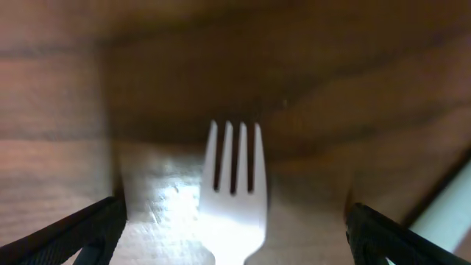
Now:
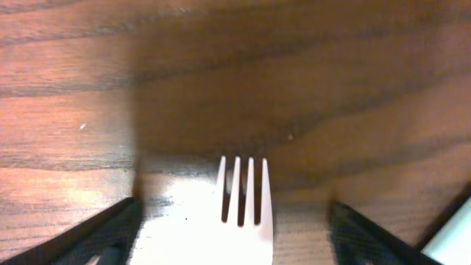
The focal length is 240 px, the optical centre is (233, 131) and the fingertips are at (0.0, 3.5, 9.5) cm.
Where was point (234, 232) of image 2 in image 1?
[226, 205]
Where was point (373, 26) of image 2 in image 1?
out of view
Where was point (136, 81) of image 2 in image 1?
[118, 41]
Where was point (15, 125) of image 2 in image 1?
out of view
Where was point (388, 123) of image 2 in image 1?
[385, 86]
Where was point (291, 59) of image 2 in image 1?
[284, 16]
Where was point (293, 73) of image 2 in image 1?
[286, 31]
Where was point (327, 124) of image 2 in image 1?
[323, 89]
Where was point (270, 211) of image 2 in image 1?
[264, 178]
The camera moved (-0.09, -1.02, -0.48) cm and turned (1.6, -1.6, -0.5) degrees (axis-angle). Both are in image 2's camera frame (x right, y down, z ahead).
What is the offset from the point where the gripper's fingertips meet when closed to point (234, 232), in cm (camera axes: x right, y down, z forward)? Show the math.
In image 1: (226, 205)
Lens distortion: small
Without the rotation = (226, 205) rotated by (-1.6, 1.6, 0.5) degrees = (232, 212)
Disparity in y = 212 − 232 = -20 px
Pixels from centre = 212 − 131 = 81 px
Depth = (focal length × move down − pixels from centre × move ahead) / disparity = (240 × (-1.02) − 81 × (-0.48)) / (-20) = (-244.8 − (-38.88)) / (-20) = -205.92 / (-20) = 10.3 cm
Right of the camera = (x − centre x) × depth / focal length = (234 − 233) × 10.3 / 240 = 0.0 cm
Down from the camera = (y − centre y) × depth / focal length = (232 − 131) × 10.3 / 240 = 4.3 cm
Offset = (right, down, depth) − fingertips = (0.0, 4.3, 10.3) − (0.0, 3.5, 9.5) = (0.0, 0.8, 0.8) cm
Between the fingers? maybe
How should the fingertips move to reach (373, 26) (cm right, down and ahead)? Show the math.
In image 1: out of view, so can't triangulate
Estimated depth ≈ 8.0 cm
Right of the camera = (x − centre x) × depth / focal length = (373 − 233) × 8.0 / 240 = 4.7 cm
Down from the camera = (y − centre y) × depth / focal length = (26 − 131) × 8.0 / 240 = -3.5 cm
Offset = (right, down, depth) − fingertips = (4.7, -3.5, 8.0) − (0.0, 3.5, 9.5) = (4.7, -7.0, -1.5) cm
Between the fingers? no
